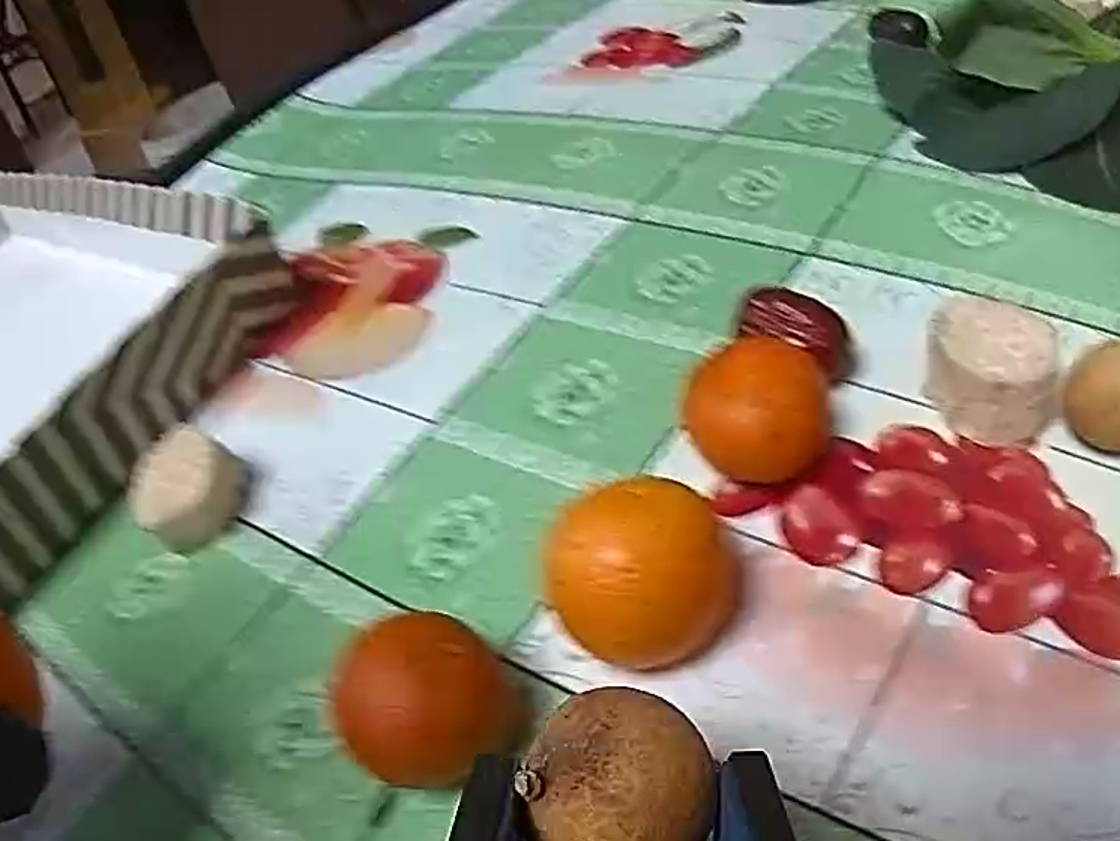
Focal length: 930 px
A robot reported the light brown fruit at (1116, 398) as the less distant object compared with the small brown fruit at (614, 778). Was that report accurate?
A: yes B: no
Answer: B
Using only one horizontal arrow key, which one, left or right, walks a crosshair from the light brown fruit at (1116, 398) onto the orange at (640, 560)?
A: right B: left
Answer: B
Towing the light brown fruit at (1116, 398) and the small brown fruit at (614, 778) away from the lens together, is the light brown fruit at (1116, 398) the trailing one?
A: no B: yes
Answer: A
Would a block dropped immediately to the image-left of the light brown fruit at (1116, 398) crowd the space between the light brown fruit at (1116, 398) and the small brown fruit at (614, 778)?
A: yes B: no
Answer: A
